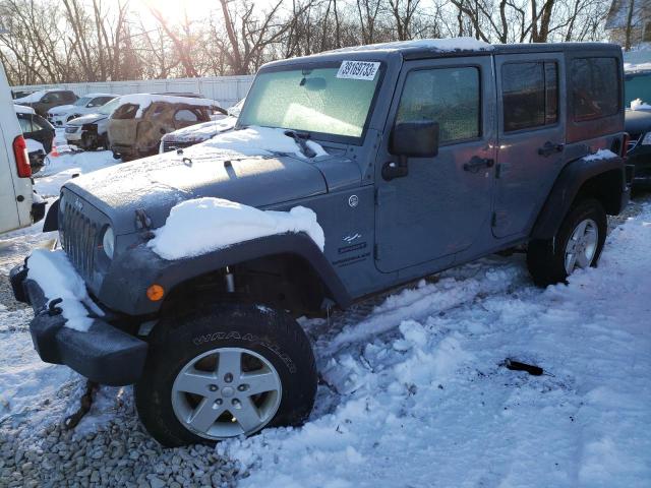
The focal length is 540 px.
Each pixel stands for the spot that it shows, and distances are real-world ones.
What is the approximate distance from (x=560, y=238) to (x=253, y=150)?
2641 millimetres

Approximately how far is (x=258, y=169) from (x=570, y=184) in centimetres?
253

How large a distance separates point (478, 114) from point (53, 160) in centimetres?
1332

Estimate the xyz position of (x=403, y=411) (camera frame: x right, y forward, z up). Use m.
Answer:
(0.42, 2.92, -0.90)

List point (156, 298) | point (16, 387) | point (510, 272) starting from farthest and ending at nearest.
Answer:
point (510, 272) > point (16, 387) > point (156, 298)

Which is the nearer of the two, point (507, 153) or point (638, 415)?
point (638, 415)

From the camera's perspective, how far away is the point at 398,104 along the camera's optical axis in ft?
10.4

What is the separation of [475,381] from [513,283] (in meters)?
1.78

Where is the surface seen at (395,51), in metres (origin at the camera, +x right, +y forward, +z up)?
(0.42, 3.25, 1.16)

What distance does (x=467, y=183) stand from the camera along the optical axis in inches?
141

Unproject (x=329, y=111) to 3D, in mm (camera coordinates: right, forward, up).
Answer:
(22, 3387, 831)

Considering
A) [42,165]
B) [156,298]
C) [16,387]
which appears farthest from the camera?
[42,165]

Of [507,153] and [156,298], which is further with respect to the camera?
[507,153]

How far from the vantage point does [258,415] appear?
2.73m

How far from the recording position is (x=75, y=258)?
119 inches

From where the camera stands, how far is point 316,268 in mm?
2799

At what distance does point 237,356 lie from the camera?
2586 millimetres

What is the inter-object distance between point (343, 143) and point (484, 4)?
28.4m

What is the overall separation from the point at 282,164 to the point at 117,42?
147 ft

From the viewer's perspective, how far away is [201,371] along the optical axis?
2.62 meters

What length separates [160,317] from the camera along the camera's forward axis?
2.71 meters

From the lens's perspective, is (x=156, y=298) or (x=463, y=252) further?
(x=463, y=252)

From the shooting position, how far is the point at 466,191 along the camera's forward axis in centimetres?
358
